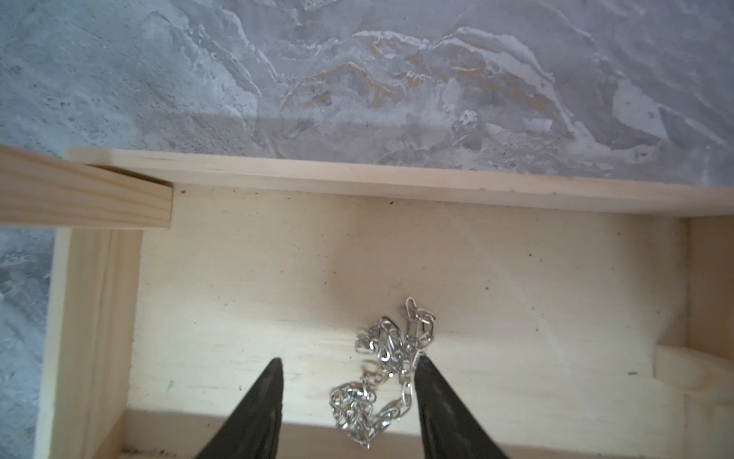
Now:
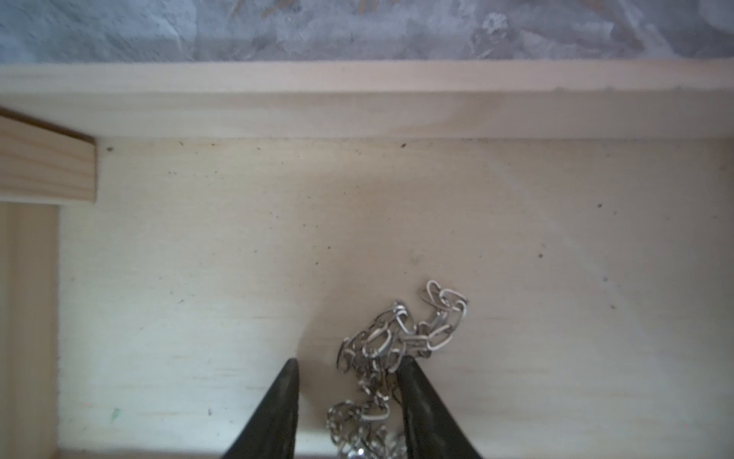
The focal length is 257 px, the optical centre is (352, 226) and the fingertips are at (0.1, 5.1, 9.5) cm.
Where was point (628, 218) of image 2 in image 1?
[552, 264]
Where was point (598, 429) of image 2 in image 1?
[527, 420]
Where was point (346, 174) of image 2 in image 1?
[349, 220]
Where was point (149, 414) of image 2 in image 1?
[195, 387]
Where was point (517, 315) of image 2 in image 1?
[469, 330]
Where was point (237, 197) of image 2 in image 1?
[272, 232]
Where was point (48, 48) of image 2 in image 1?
[151, 124]
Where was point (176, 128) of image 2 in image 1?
[233, 183]
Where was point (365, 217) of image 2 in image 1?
[362, 252]
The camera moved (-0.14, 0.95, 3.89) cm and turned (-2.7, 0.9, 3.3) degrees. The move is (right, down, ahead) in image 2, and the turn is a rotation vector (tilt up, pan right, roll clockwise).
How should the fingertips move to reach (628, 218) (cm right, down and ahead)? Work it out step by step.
In image 1: (552, 264)
Lens distortion: small
With the camera's turn undone = (552, 264) rotated by (2.7, -0.9, -3.3) degrees = (546, 240)
Shift in x = 546 - 628 = -82 px
Pixels from centre = 546 - 352 = 194 px
Depth = (focal length * move right - pixels from centre * move ahead) / shift = (257 * (-0.14) - 194 * 3.89) / (-82) = (-35.98 - 754.66) / (-82) = -790.64 / (-82) = 9.6 cm
Right of the camera = (x - centre x) * depth / focal length = (628 - 352) * 9.6 / 257 = 10.3 cm
Down from the camera = (y - centre y) * depth / focal length = (218 - 226) * 9.6 / 257 = -0.3 cm
Offset = (right, down, depth) - fingertips = (10.3, -0.3, 9.6) - (0.1, 5.1, 9.5) = (10.2, -5.4, 0.1) cm
Between the fingers? no
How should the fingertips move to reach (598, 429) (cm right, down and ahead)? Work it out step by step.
In image 1: (527, 420)
Lens distortion: small
With the camera's turn undone = (527, 420) rotated by (2.7, -0.9, -3.3) degrees = (526, 390)
Shift in x = 526 - 598 = -72 px
Pixels from centre = 526 - 352 = 174 px
Depth = (focal length * move right - pixels from centre * move ahead) / shift = (257 * (-0.14) - 174 * 3.89) / (-72) = (-35.98 - 676.86) / (-72) = -712.84 / (-72) = 9.9 cm
Right of the camera: about 9.5 cm
Down from the camera: about 7.3 cm
Offset = (right, down, depth) - fingertips = (9.5, 7.3, 9.9) - (0.1, 5.1, 9.5) = (9.4, 2.2, 0.4) cm
Between the fingers? no
